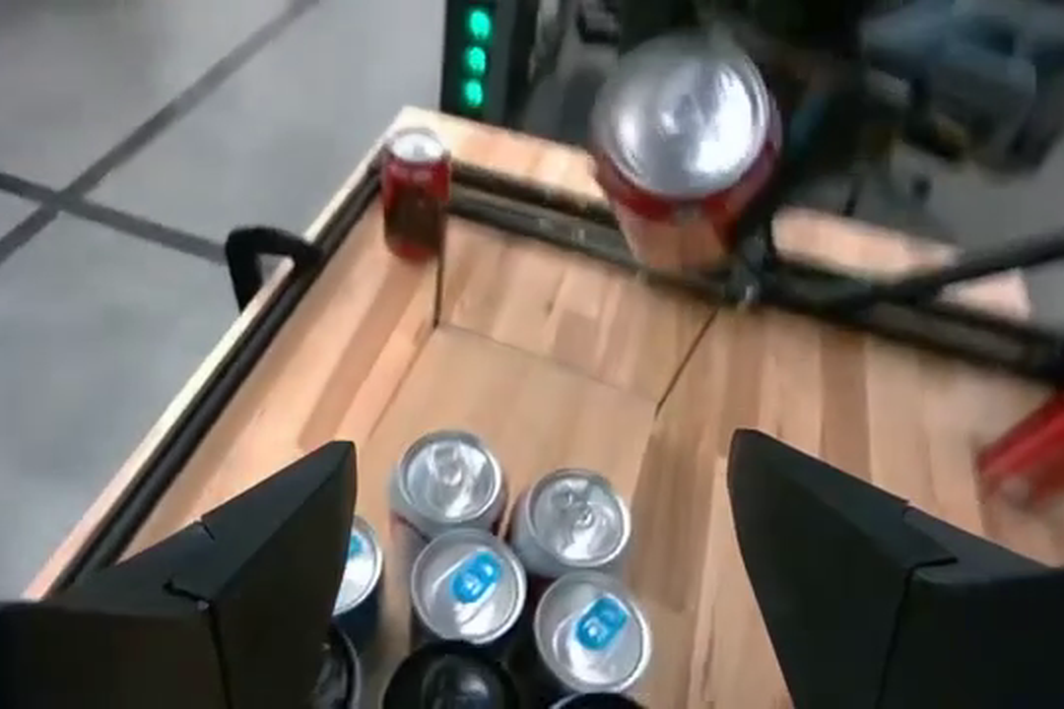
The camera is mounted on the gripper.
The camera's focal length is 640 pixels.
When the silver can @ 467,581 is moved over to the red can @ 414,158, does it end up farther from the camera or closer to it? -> farther
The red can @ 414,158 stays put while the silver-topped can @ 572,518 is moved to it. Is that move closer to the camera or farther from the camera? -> farther
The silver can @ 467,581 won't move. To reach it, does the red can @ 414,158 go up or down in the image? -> down
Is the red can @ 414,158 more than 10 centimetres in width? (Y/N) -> N
